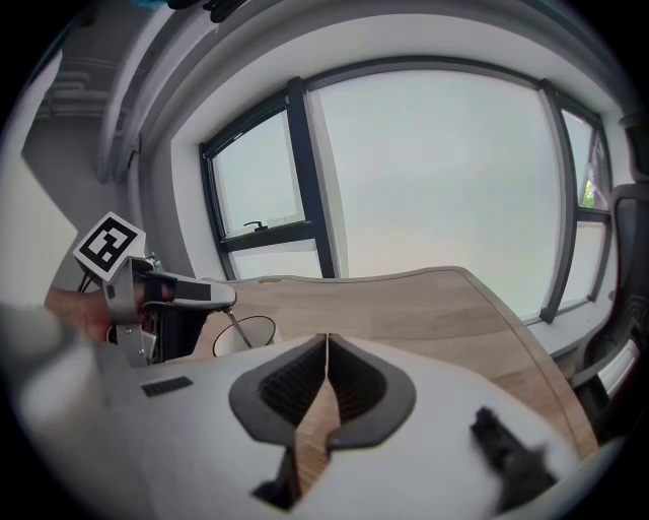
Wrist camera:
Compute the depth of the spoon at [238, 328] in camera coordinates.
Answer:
Looks like 17.1 cm.
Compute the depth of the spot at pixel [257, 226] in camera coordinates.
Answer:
Looks like 102.2 cm.
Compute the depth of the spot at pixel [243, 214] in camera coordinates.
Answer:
Looks like 105.0 cm.
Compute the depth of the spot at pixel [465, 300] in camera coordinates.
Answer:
Looks like 26.1 cm.
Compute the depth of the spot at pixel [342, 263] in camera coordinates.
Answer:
Looks like 90.3 cm.
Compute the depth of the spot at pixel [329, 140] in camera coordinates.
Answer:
Looks like 72.2 cm.
